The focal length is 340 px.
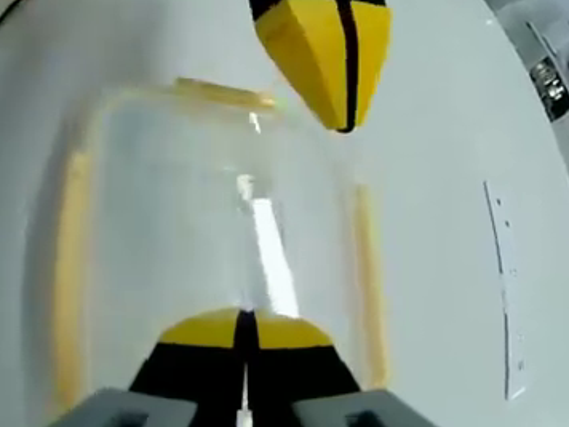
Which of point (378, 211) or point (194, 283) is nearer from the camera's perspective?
point (194, 283)

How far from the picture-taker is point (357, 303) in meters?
0.252

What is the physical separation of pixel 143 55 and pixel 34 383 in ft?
0.821

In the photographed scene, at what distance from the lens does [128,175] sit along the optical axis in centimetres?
20.0

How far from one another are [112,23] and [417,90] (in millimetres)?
361

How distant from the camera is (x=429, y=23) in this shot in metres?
0.507

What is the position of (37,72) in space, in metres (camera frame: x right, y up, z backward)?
(-0.181, 0.099, -0.182)

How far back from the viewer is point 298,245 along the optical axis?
24.3 centimetres

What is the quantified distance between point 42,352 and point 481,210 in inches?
18.17

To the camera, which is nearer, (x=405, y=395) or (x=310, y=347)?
(x=310, y=347)

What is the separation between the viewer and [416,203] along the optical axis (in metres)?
0.317

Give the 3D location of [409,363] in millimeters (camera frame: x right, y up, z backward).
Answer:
(112, -134, -261)

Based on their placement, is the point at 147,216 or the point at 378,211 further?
the point at 378,211

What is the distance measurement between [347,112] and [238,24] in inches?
9.03

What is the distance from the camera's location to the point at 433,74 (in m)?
0.431

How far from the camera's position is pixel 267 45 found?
106 millimetres

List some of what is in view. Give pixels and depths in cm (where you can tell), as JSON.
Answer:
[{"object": "large white round-edged table", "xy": [464, 179], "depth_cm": 37.8}, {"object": "transparent lid", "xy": [216, 258]}]

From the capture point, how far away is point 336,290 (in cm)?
24.8
